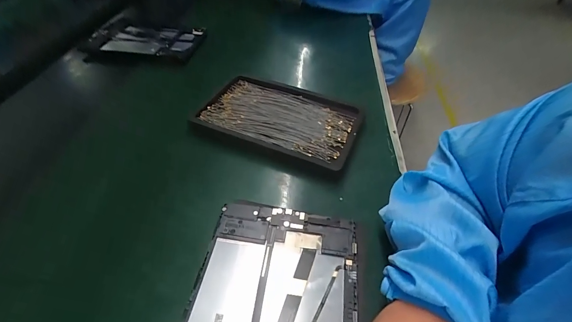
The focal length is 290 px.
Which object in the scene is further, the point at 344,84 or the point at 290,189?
the point at 344,84

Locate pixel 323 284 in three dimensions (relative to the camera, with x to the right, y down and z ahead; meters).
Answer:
(0.035, 0.117, 0.275)

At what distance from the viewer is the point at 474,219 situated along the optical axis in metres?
0.248

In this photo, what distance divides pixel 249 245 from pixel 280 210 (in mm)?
51

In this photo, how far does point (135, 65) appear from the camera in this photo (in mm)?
623

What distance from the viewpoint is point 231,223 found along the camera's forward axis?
31.4cm

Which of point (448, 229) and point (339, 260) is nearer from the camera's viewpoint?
point (448, 229)

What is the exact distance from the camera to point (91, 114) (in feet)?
1.951

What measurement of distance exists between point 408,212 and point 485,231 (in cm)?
6.1

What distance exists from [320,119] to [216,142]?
16.1 centimetres

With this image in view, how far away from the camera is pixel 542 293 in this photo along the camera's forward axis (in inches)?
7.26

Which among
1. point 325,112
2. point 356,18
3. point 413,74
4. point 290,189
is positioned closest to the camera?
point 290,189

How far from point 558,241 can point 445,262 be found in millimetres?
70

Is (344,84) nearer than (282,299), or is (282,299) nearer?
(282,299)

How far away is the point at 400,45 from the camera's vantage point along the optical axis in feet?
3.057

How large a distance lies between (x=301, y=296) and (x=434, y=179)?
16.9cm

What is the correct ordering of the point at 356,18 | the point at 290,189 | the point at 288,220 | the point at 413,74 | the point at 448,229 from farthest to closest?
the point at 413,74 > the point at 356,18 > the point at 290,189 > the point at 288,220 > the point at 448,229

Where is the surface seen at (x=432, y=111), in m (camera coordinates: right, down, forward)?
(0.605, -0.204, 1.202)

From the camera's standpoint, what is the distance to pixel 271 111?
1.492ft

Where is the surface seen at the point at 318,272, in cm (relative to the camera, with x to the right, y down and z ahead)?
(3.1, 10.8, 28.3)

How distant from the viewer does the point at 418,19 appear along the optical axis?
884 mm

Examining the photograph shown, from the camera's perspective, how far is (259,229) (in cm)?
31.0
